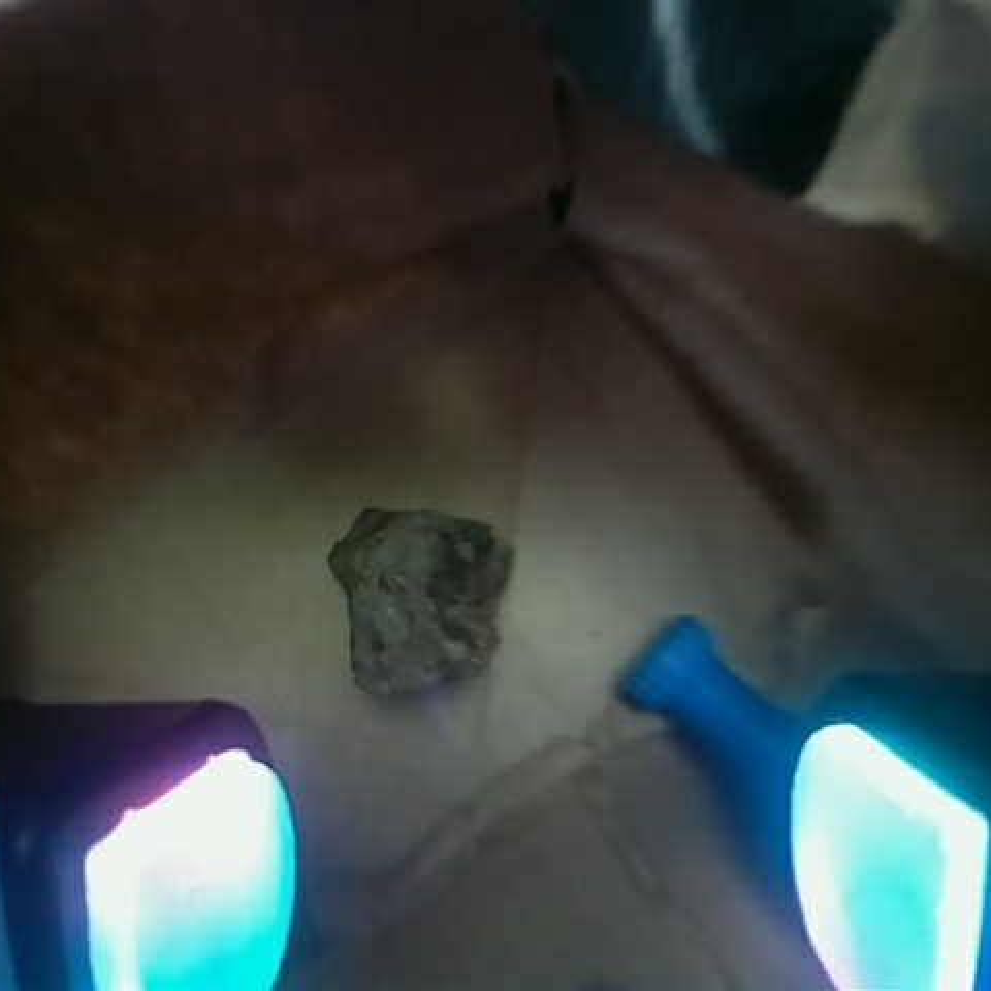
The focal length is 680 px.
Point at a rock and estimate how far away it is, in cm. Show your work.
Position in the image: (424, 572)
Edges: (349, 600), (498, 600)
Apparent span = 498 - 349 = 149 px
Real span ≈ 2.3 cm
Depth = focal length · real span / apparent span = 680 · 2.3 / 149 = 10.5 cm
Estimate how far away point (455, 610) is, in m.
0.102
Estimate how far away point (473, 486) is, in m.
0.128
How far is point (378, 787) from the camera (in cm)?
11.9
